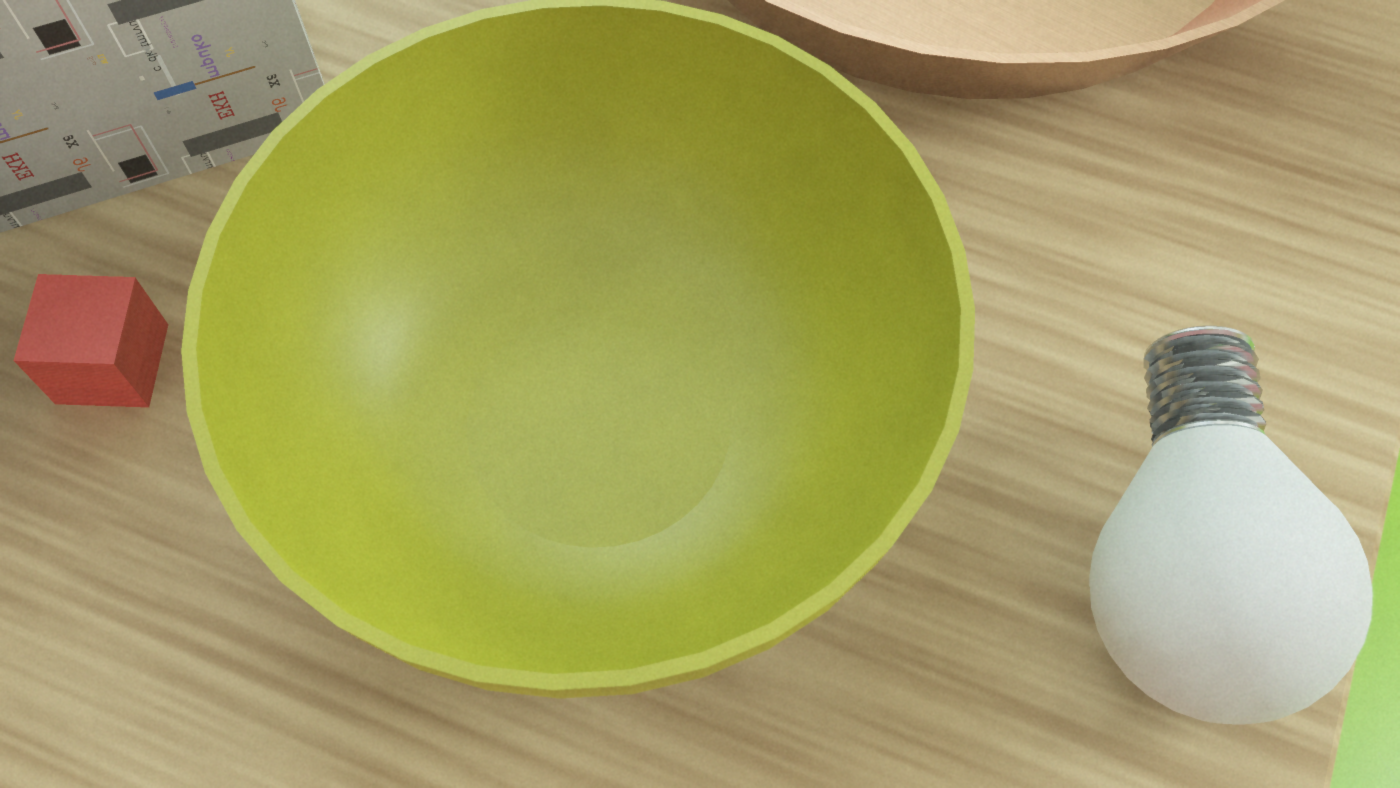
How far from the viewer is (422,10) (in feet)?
1.36

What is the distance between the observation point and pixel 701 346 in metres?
0.36

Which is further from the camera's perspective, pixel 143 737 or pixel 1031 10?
pixel 1031 10

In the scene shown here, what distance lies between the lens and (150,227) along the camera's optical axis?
1.246ft

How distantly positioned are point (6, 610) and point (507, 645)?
127 millimetres

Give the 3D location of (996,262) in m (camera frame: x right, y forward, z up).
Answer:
(0.080, 0.376, 0.036)

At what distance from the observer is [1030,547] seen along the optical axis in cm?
34.0

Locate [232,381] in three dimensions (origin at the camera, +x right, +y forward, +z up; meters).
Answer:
(-0.102, 0.304, 0.003)

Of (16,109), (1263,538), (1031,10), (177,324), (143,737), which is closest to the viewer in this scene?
(1263,538)

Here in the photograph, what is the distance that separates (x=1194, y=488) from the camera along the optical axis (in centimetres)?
29.2

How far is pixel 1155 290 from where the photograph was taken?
0.37 meters

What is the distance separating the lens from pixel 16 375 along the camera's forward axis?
14.16 inches

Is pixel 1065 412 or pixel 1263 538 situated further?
pixel 1065 412

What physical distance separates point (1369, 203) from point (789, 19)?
16.9cm

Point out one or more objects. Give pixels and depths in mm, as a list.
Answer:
- cube (92, 340): 337 mm
- bowl (579, 345): 360 mm

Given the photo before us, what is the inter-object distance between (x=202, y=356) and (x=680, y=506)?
11.6 cm

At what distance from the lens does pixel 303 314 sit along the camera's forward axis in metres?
0.33

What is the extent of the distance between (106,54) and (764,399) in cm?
18.2
